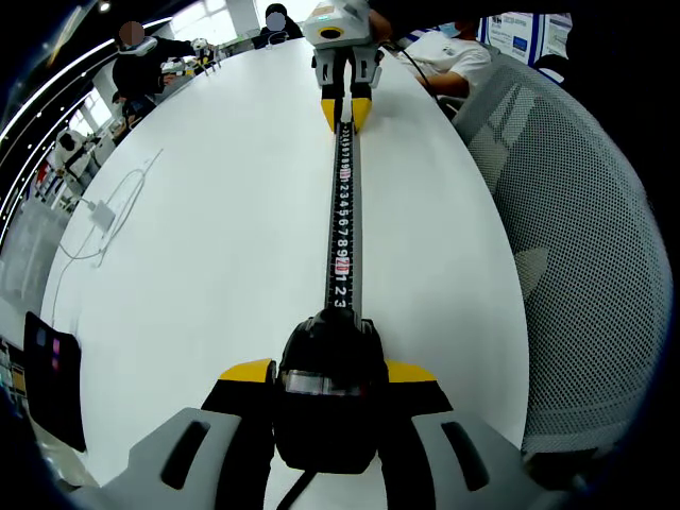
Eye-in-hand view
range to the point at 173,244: 22.1 centimeters.
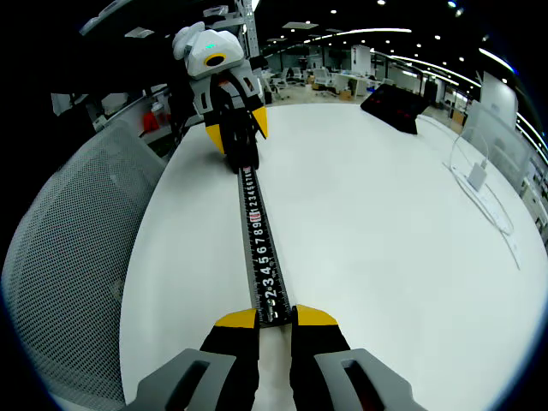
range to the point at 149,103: 86.9 centimeters.
